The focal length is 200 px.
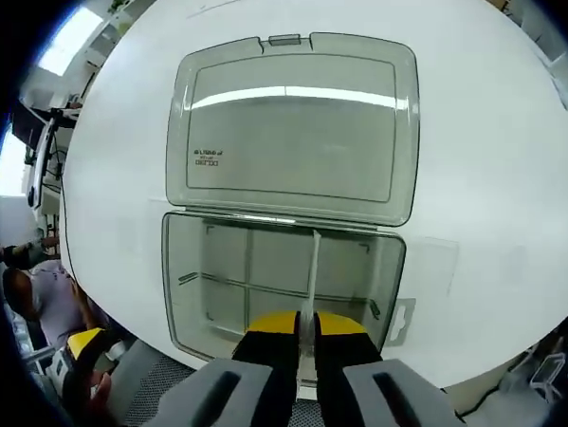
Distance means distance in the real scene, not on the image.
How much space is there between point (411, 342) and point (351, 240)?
4.80 inches

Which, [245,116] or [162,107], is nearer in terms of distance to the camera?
[245,116]

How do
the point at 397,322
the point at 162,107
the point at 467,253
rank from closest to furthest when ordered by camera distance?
the point at 397,322 < the point at 467,253 < the point at 162,107

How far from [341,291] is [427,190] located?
0.11m

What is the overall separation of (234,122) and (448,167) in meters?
0.18

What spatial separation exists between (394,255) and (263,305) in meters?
0.12

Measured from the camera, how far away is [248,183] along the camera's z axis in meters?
0.13

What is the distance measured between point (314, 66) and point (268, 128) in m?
0.05

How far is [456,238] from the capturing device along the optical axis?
0.13 meters

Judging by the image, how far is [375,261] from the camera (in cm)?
14.2

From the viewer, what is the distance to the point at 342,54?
0.09m

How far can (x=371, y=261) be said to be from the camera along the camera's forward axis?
14.3 cm

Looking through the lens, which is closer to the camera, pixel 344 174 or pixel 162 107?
pixel 344 174

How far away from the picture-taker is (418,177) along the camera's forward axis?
0.457ft

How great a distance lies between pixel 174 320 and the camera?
0.429 ft

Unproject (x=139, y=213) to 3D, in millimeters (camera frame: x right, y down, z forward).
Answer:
(-174, -2, 195)

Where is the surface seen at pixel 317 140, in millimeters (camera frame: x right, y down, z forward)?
(19, -44, 113)

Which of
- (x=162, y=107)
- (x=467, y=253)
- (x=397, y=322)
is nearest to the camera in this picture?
(x=397, y=322)

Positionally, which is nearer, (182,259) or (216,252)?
(182,259)

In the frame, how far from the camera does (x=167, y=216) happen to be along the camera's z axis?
129 millimetres

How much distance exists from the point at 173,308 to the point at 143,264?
0.10 metres

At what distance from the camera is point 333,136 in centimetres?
11.0

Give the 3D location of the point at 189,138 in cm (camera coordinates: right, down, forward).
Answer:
(-7.0, -5.6, 12.8)
